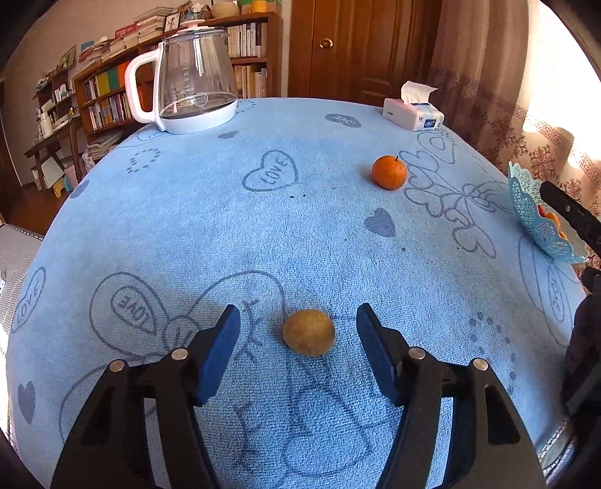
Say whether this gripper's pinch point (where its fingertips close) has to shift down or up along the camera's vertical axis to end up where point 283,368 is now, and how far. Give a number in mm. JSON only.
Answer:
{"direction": "down", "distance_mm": 31}

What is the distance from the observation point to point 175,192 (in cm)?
20.9

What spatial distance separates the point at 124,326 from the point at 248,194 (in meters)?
0.158

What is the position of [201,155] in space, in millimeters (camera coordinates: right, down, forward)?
(-123, -118, 260)

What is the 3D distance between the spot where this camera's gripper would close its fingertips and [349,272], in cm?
5.1

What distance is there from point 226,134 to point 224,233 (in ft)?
0.673

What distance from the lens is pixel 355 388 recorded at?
107 mm

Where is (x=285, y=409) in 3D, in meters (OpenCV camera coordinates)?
(-0.007, 0.083, 0.098)

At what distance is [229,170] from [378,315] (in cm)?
20.8

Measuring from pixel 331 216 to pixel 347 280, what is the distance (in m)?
0.066

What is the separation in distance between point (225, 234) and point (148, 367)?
0.420ft

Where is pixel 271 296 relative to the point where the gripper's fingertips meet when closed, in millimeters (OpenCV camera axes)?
(-17, -4, 15)

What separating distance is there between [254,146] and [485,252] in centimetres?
30.2

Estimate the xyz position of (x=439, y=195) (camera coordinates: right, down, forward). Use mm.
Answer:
(172, -64, 239)

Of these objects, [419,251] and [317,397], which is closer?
[317,397]

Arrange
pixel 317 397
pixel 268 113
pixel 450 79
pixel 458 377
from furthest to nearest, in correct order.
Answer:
pixel 450 79 > pixel 268 113 > pixel 317 397 > pixel 458 377

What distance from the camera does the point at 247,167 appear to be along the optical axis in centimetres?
24.4

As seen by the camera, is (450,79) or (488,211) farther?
(450,79)

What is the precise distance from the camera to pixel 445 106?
0.761m

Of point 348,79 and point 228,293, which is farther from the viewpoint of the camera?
point 348,79

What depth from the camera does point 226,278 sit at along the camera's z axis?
0.502ft

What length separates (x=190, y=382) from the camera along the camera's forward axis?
2.44 inches

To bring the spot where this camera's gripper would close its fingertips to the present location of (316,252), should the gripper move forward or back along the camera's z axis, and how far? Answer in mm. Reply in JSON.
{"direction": "forward", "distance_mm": 42}

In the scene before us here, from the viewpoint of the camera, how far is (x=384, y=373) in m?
0.072

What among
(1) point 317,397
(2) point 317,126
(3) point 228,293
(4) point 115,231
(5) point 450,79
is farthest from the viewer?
(5) point 450,79

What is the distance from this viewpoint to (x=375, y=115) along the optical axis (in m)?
0.427

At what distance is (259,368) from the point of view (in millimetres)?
113
